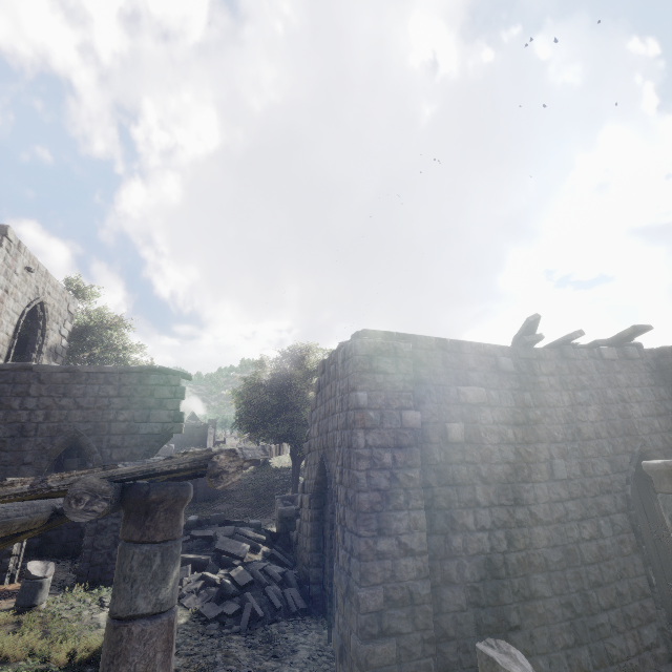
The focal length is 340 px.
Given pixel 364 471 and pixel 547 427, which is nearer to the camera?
pixel 364 471

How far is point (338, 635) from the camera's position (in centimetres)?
612

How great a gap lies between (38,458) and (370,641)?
10.9 m

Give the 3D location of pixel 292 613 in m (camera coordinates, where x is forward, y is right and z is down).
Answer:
(8.73, -1.13, 7.21)

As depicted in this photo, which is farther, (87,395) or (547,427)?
(87,395)

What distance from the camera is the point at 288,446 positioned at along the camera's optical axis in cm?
404

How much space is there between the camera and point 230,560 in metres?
10.7

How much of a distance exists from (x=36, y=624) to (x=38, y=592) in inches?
38.3

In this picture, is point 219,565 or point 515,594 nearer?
point 515,594

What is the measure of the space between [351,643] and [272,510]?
16.9m

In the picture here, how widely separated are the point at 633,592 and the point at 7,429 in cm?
1709

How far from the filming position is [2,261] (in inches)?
443

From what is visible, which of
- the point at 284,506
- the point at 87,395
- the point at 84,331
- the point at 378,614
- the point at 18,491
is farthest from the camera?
the point at 84,331

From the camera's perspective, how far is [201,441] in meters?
51.2

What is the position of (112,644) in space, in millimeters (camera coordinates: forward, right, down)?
(2531, -1681, 2322)

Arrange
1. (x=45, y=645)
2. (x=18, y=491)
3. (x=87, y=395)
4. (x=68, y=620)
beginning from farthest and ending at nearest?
(x=87, y=395) > (x=68, y=620) > (x=45, y=645) > (x=18, y=491)

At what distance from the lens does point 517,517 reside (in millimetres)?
7066

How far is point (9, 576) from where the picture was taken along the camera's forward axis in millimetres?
9352

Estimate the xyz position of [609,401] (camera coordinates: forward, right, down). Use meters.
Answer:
(9.05, 7.37, 1.77)

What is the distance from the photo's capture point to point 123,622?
258 cm

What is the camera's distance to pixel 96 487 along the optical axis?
250 cm

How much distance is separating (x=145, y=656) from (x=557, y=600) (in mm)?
7728

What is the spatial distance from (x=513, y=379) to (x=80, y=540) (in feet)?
51.0
